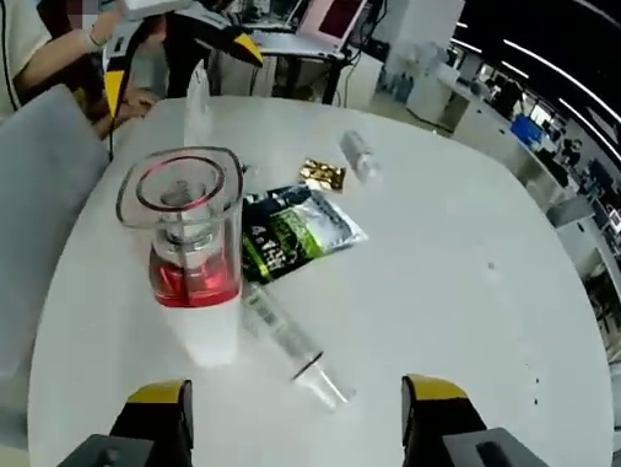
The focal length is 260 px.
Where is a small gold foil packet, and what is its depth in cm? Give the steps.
Location: (322, 176)
Opposite edges: (299, 170), (342, 181)
Size in the image = √((342 - 299)² + (181 - 170)²) = 44 px
Actual size ≈ 6.5 cm
Depth = focal length · actual size / size in the image = 260 · 6.5 / 44 = 38.4 cm
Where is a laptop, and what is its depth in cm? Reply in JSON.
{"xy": [322, 43], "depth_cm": 50.5}
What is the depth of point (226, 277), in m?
0.098
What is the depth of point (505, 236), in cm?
39.8
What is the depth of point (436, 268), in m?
0.301
